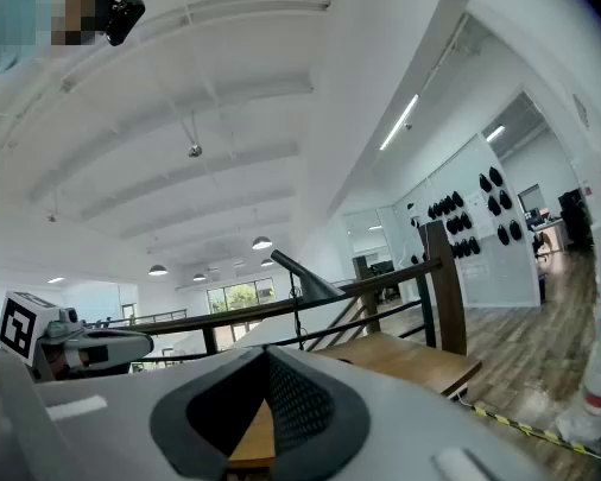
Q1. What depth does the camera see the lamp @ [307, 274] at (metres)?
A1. 0.68 m.

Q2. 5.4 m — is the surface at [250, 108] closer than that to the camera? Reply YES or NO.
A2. YES.

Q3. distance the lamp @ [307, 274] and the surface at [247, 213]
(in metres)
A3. 4.74 m.

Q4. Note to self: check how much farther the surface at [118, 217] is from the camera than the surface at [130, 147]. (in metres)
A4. 1.17 m.

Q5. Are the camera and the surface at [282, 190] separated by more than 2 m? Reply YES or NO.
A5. YES.

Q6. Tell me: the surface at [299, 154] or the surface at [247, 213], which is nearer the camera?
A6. The surface at [299, 154].

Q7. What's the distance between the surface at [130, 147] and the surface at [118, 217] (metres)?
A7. 2.39 m.

